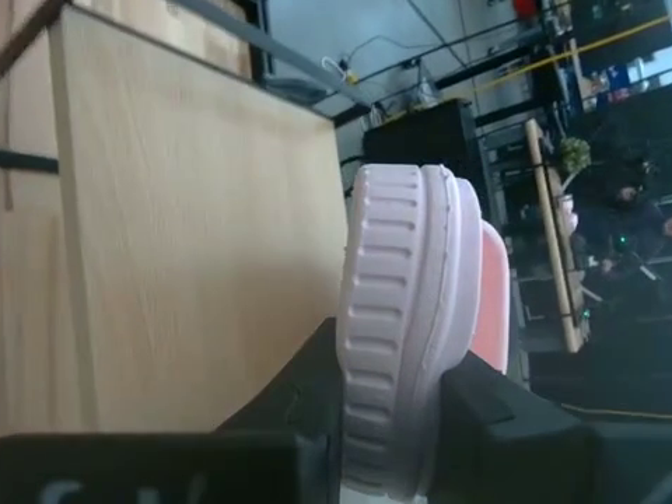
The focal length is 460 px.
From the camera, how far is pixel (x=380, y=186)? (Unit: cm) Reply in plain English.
Somewhere near 9 centimetres.
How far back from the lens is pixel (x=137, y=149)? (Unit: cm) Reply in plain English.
19 centimetres or so.
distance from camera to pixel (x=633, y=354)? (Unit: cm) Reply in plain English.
I'd say 322 centimetres.
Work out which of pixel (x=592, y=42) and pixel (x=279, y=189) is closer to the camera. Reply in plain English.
pixel (x=279, y=189)
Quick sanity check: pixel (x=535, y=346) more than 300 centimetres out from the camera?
no
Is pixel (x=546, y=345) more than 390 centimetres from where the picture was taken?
no
